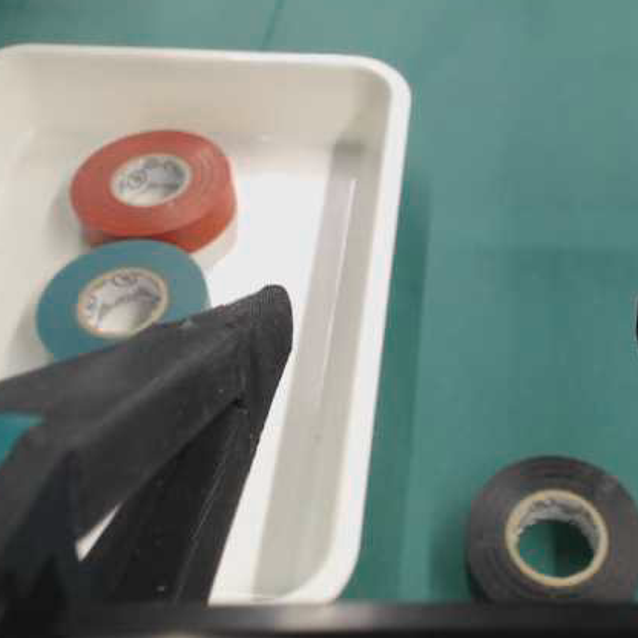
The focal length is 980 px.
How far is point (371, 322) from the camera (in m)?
0.394
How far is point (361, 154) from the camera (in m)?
0.513
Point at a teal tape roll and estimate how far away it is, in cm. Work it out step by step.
Pixel: (128, 286)
Edge pixels: (37, 320), (194, 263)
Size in the image = √((194 - 37)² + (320 - 263)²) = 167 px
True size ≈ 6.9 cm
Distance = focal length × true size / size in the image = 980 × 6.9 / 167 = 40.5 cm
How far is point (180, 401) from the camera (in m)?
0.119
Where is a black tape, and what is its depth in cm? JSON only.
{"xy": [520, 494], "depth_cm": 37.1}
